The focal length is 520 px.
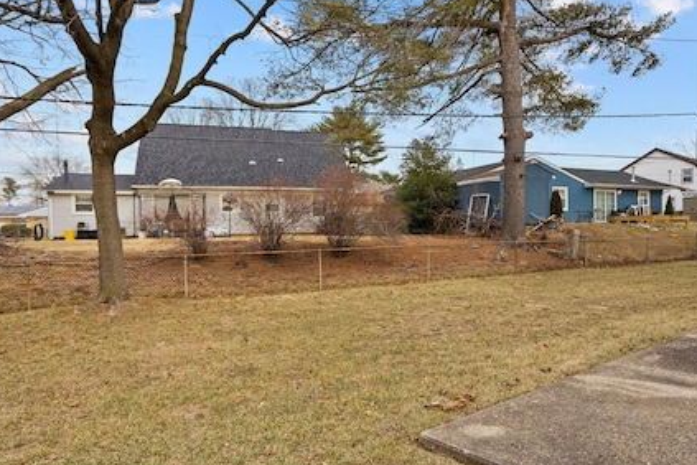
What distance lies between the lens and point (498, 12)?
15817mm

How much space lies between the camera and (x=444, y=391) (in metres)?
4.21

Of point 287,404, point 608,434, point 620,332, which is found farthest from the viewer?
point 620,332

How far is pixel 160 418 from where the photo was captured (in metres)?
4.00

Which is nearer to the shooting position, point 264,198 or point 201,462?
point 201,462

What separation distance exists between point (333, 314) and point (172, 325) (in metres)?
2.30

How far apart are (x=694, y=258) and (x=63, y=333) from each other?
58.6 ft

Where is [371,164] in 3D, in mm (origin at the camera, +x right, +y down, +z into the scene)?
(1866, -5022, 38590)

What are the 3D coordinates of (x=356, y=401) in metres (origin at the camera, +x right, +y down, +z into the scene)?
(0.08, 1.35, 4.10)

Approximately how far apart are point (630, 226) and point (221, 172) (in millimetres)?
19606

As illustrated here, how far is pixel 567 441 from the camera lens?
3.02 meters

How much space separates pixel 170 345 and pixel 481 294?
5801mm

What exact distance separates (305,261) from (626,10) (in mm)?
12024

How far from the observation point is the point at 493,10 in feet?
52.6

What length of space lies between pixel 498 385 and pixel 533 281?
799cm

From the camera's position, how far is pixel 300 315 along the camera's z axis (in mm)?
8116

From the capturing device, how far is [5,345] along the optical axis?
6.72 meters

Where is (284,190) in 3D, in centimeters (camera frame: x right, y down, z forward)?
(-166, -111, 1437)

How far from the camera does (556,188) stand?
82.4 feet

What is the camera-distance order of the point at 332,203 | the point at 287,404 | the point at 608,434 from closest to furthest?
the point at 608,434
the point at 287,404
the point at 332,203

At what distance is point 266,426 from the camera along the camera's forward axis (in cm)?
370

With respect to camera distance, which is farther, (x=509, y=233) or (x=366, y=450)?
(x=509, y=233)

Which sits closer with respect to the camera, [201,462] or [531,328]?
[201,462]
